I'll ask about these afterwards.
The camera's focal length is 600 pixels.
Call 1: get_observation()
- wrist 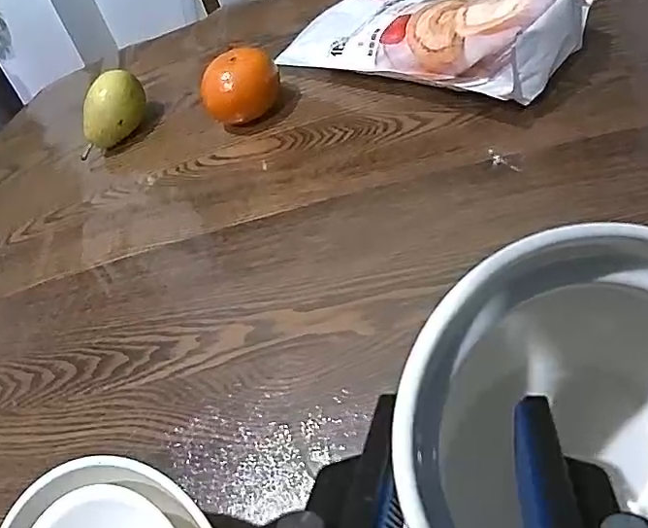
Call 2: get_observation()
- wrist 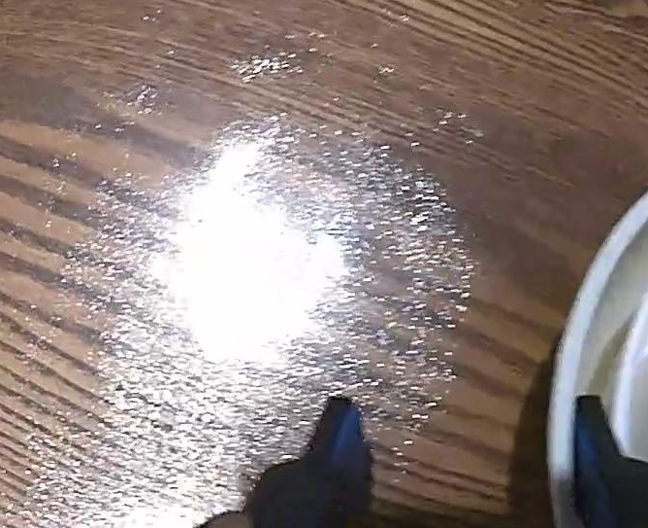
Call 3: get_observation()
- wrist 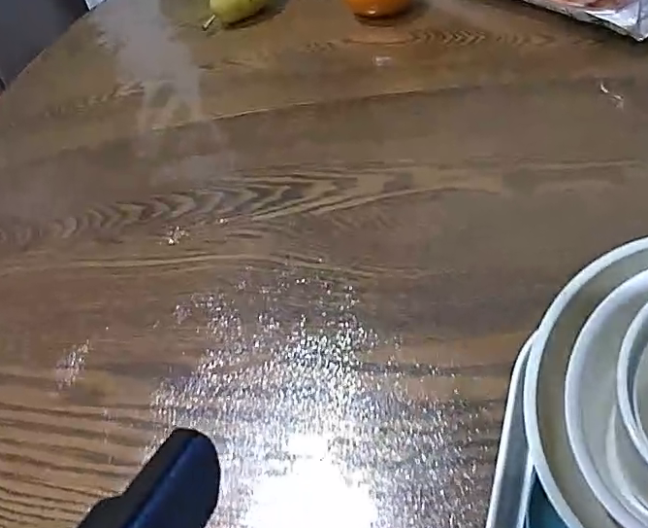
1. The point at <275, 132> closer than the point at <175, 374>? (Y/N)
N
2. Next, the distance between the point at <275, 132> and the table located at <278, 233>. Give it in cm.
9.0 centimeters
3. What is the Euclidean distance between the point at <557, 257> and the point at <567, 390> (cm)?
13.0 centimeters
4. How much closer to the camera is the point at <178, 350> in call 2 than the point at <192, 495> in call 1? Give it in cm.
11.8 centimeters
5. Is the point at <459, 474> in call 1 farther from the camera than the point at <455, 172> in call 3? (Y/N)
N
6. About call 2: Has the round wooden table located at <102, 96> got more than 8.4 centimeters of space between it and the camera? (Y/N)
Y
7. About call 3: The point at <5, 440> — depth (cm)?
30.9 centimeters
